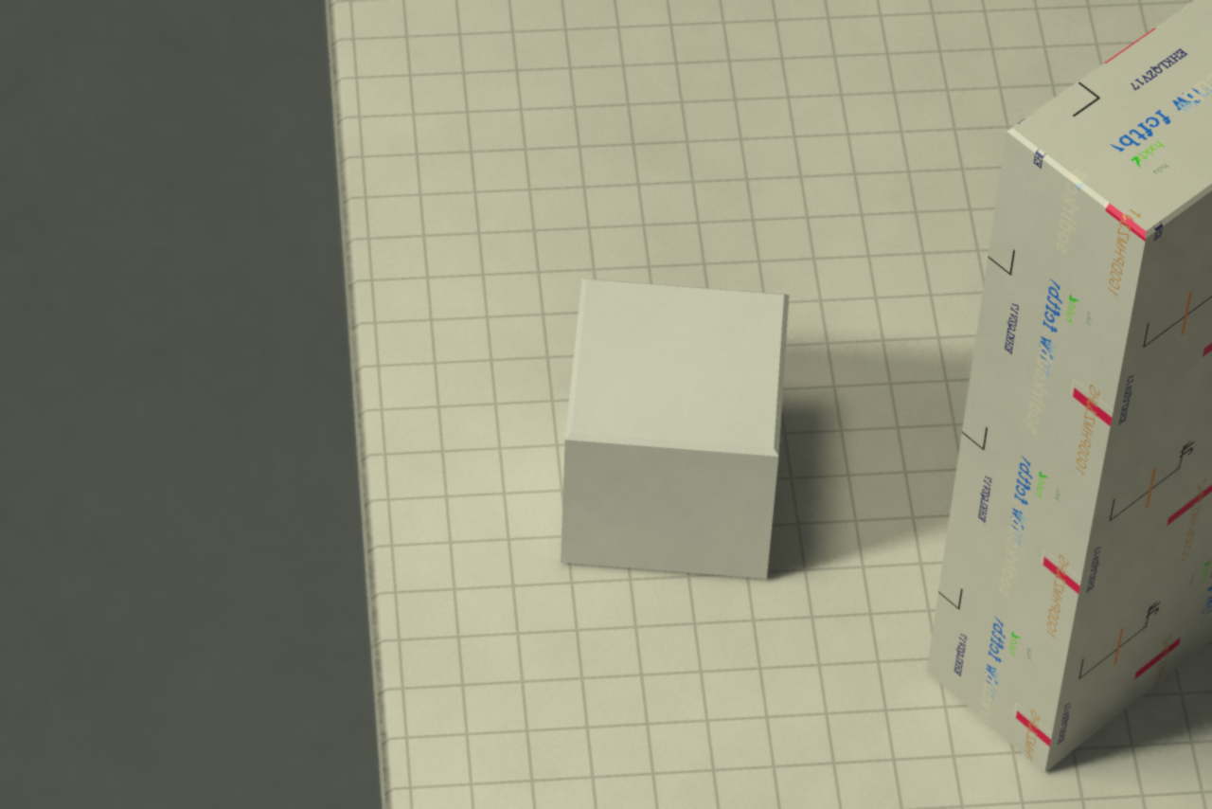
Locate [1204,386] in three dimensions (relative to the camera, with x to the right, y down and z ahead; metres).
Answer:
(0.119, -0.004, 0.877)

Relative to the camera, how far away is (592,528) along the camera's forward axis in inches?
38.10

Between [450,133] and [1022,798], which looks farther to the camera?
[450,133]

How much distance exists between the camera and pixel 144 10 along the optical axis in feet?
7.07

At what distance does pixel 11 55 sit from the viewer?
2132 millimetres

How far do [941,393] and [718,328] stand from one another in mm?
74

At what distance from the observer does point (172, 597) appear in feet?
6.33

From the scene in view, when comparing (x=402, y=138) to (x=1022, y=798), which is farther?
(x=402, y=138)

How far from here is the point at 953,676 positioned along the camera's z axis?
955 millimetres

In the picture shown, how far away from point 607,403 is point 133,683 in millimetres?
979

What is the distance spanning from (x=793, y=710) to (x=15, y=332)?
1.11 m

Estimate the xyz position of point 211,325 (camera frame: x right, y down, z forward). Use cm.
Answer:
(-18.1, -3.6, 202.8)

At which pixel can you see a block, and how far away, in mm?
(673,428), 946 mm

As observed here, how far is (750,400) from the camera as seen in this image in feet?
3.12

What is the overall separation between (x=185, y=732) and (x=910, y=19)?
2.846 ft

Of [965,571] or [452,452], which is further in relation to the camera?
[452,452]

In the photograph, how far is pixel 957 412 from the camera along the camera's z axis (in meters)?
1.01

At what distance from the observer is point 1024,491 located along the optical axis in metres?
0.89
